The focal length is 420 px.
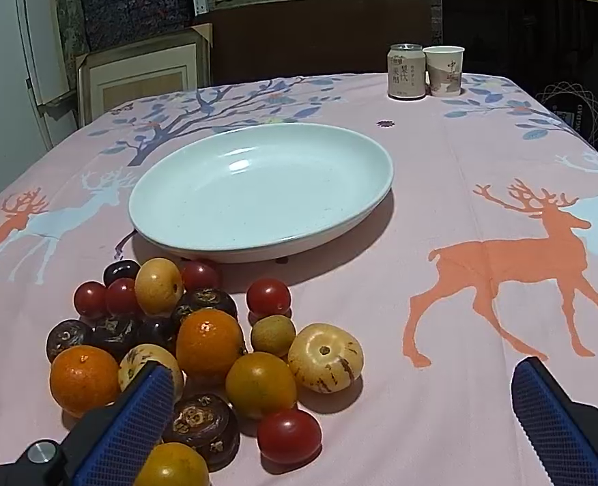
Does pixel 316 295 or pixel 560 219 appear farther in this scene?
pixel 560 219

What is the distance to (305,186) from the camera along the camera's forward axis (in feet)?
1.408

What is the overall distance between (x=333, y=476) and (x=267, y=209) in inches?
10.36

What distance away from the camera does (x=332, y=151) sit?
0.469 metres

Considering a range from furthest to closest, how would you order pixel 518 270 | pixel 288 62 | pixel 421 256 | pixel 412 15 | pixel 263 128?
1. pixel 288 62
2. pixel 412 15
3. pixel 263 128
4. pixel 421 256
5. pixel 518 270

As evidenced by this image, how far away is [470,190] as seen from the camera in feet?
1.308

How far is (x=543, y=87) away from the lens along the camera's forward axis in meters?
1.265

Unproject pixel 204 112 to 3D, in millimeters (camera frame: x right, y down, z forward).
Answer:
(-174, -233, 722)

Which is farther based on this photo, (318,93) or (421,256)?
(318,93)

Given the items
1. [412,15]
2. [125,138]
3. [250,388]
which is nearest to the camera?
[250,388]

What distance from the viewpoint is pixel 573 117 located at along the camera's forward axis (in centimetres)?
129.0

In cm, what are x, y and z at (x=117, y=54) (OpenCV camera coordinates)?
(-79.0, -79.3, 154.5)

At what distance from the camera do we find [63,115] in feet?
5.328

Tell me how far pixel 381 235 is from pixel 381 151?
109mm

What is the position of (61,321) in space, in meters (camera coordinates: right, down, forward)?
(-0.199, 0.064, 0.306)

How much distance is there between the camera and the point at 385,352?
25.0 centimetres

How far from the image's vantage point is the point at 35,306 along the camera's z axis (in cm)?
32.3

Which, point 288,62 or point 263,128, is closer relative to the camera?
point 263,128

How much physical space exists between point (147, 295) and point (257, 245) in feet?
0.285

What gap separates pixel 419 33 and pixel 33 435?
5.136 ft

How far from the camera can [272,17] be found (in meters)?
1.419

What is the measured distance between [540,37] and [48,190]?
1514 mm

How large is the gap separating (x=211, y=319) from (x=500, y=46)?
4.730ft
